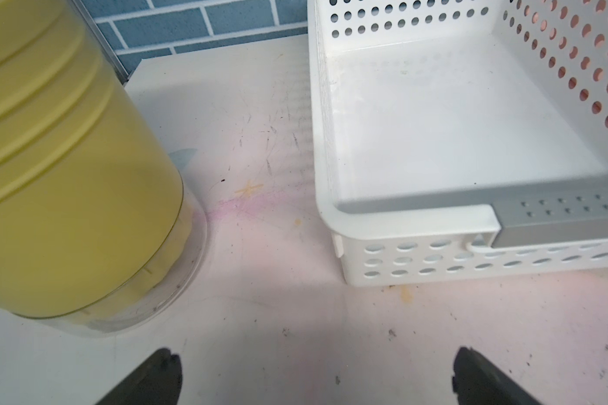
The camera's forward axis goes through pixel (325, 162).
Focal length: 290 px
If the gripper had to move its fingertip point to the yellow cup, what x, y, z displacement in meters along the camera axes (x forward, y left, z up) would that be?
0.014, 0.101, 0.047

